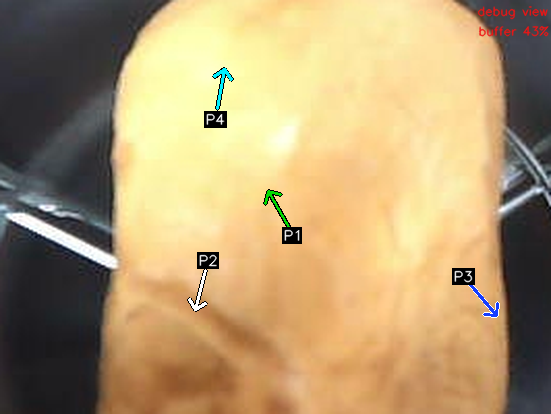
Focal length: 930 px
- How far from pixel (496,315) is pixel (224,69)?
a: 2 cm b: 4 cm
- b
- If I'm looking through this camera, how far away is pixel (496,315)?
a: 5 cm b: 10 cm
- b
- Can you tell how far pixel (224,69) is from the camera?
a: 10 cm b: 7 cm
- a
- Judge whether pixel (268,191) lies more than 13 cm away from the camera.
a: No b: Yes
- a
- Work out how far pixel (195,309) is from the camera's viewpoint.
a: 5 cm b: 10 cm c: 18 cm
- b
